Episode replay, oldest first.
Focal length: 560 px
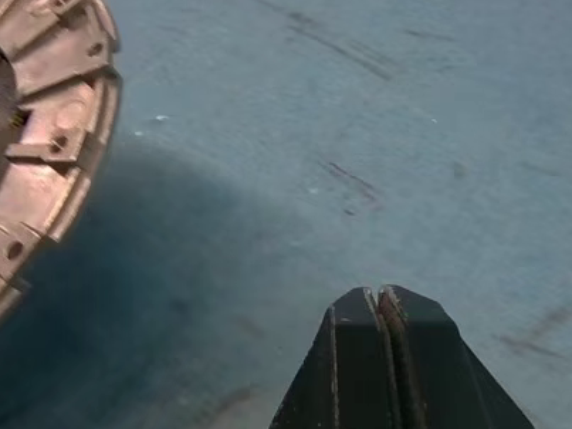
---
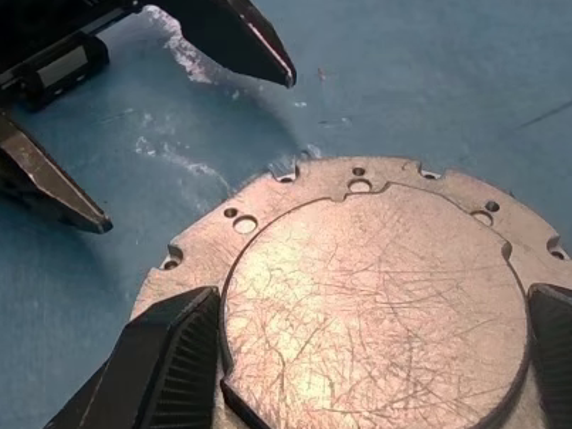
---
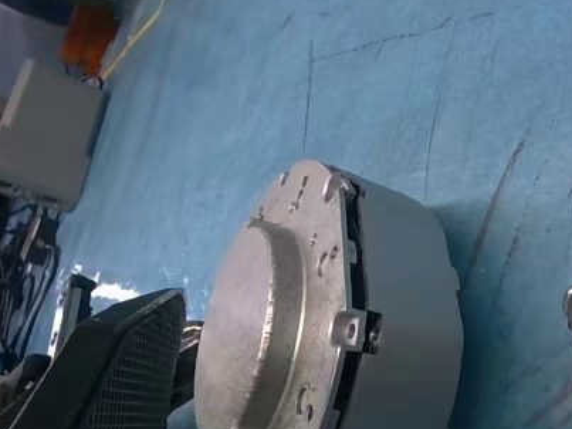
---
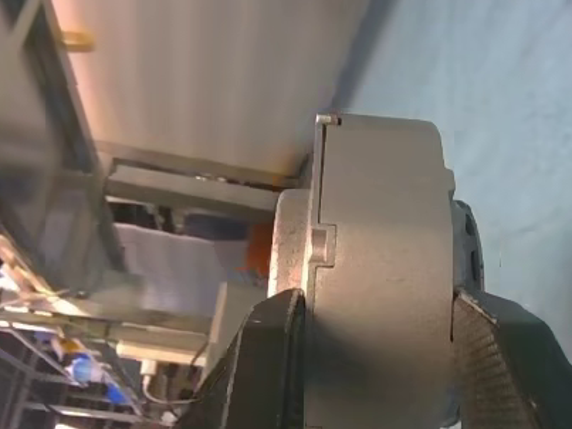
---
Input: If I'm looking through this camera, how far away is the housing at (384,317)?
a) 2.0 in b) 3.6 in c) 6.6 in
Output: b
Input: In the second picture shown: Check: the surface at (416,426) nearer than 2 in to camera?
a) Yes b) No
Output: b
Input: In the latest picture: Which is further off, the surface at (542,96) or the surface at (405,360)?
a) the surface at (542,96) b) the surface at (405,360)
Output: a
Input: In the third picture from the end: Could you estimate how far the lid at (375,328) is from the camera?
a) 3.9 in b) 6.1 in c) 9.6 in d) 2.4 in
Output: a
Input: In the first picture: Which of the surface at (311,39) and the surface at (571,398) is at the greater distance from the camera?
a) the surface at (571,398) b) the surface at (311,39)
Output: b
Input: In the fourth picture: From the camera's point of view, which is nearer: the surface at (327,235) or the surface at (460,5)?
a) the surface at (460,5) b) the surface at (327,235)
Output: b
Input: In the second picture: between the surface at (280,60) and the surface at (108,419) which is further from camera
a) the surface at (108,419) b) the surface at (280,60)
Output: b
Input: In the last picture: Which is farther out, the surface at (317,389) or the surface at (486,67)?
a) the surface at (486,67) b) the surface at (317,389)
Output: a
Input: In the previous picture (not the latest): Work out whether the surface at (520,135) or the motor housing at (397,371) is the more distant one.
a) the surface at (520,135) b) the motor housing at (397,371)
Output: a
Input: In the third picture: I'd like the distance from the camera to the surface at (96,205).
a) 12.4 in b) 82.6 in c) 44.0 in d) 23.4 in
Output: d
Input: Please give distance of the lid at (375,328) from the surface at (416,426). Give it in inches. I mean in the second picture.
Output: 0.7 in
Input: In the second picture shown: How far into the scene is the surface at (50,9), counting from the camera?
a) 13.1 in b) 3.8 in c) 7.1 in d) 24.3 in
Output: c
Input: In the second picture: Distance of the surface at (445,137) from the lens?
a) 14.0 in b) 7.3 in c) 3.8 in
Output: b
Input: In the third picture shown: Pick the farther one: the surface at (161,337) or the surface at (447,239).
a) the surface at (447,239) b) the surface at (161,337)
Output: a
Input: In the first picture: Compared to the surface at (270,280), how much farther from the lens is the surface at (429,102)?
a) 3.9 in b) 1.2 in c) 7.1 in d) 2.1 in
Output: b
